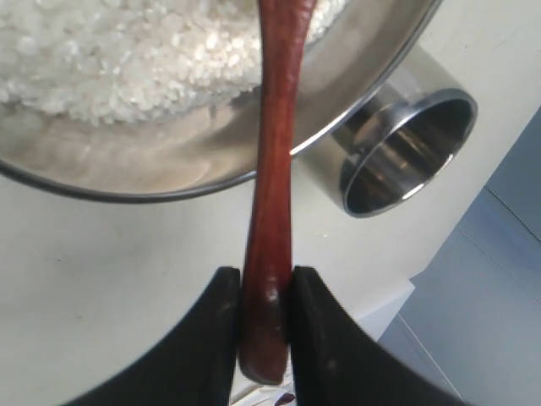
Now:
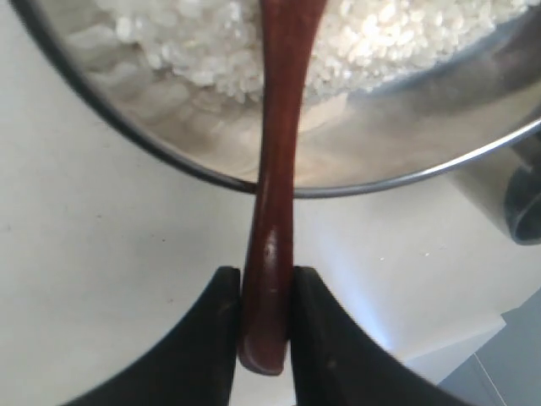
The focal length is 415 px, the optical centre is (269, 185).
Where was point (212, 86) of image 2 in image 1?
[65, 114]
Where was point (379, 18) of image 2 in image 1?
[206, 46]
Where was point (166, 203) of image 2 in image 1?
[58, 216]
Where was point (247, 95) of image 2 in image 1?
[100, 118]
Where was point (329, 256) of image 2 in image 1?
[235, 248]
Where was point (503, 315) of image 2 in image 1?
[411, 279]
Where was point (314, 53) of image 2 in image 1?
[156, 79]
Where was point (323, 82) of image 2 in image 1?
[172, 102]
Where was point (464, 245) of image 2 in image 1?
[358, 223]
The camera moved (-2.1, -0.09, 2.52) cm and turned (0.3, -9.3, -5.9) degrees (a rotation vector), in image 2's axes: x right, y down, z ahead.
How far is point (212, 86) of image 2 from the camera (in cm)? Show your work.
In image 1: (65, 114)
Lens distortion: small
With the camera's turn undone = (65, 114) rotated by (-0.3, 9.3, 5.9) degrees = (151, 104)
Disparity in x = 151 - 212 = -61 px
Pixels from centre = 151 - 269 = -118 px
Depth = (focal length × move right - pixels from centre × move ahead) / disparity = (415 × (-2.1) - (-118) × 2.52) / (-61) = (-871.5 - (-297.36)) / (-61) = -574.14 / (-61) = 9.4 cm
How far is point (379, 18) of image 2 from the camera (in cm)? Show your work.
In image 1: (206, 46)
Lens distortion: small
With the camera's turn undone = (206, 46) rotated by (-0.3, 9.3, 5.9) degrees = (288, 47)
Disparity in x = 288 - 379 = -91 px
Pixels from centre = 288 - 269 = 19 px
Depth = (focal length × move right - pixels from centre × move ahead) / disparity = (415 × (-2.1) - 19 × 2.52) / (-91) = (-871.5 - 47.88) / (-91) = -919.38 / (-91) = 10.1 cm
